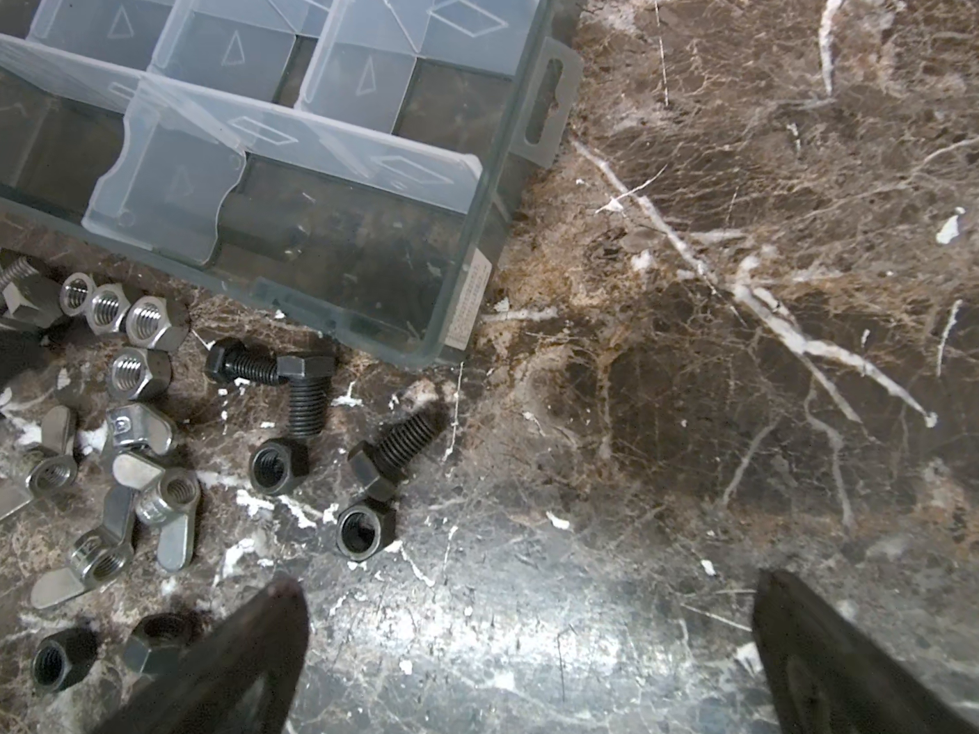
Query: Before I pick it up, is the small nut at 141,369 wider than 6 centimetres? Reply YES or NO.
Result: NO
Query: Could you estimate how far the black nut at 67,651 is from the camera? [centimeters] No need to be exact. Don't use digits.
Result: twenty-one centimetres
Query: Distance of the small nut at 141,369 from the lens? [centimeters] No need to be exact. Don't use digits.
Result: twenty-two centimetres
